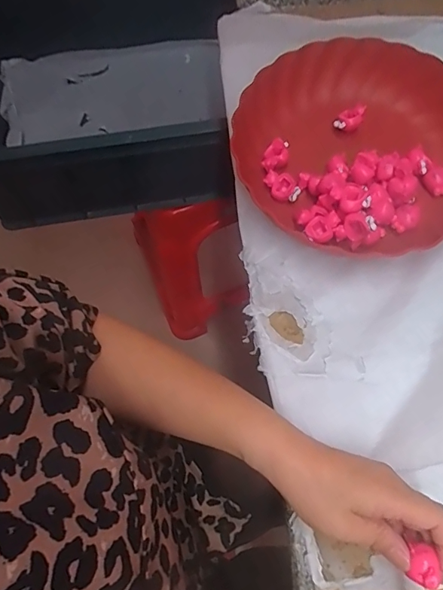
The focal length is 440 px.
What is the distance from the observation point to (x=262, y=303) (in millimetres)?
405

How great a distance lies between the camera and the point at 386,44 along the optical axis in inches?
17.64

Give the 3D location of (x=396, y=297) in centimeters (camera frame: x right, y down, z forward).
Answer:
(15.8, 0.3, 38.9)

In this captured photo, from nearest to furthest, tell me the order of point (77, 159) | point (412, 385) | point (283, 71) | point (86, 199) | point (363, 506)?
point (363, 506) < point (412, 385) < point (283, 71) < point (77, 159) < point (86, 199)

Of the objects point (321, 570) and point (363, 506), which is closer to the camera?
point (363, 506)

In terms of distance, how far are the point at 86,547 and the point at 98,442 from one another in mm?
58

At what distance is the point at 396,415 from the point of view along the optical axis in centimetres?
34.9

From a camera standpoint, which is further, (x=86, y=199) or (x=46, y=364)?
(x=86, y=199)

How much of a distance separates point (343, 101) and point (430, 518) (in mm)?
411

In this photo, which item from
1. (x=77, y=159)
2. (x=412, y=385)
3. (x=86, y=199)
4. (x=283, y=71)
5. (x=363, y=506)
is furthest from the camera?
(x=86, y=199)

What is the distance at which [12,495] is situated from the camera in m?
0.201

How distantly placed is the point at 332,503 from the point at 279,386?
0.111m

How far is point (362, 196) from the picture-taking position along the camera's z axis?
0.385 meters

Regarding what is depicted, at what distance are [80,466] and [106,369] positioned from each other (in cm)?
11.9

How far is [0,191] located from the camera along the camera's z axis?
26.01 inches

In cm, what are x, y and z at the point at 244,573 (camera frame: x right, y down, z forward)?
(2.4, 29.3, 44.8)

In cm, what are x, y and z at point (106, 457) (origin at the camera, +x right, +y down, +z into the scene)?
(-6.4, 9.1, 24.7)

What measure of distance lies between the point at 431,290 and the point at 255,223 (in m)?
0.174

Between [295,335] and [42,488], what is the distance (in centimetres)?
23.9

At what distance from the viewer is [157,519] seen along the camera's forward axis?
25.7 centimetres

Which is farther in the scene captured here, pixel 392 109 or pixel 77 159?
pixel 77 159

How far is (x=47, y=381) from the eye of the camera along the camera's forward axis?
11.99 inches

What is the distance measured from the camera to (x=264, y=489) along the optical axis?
45.1cm
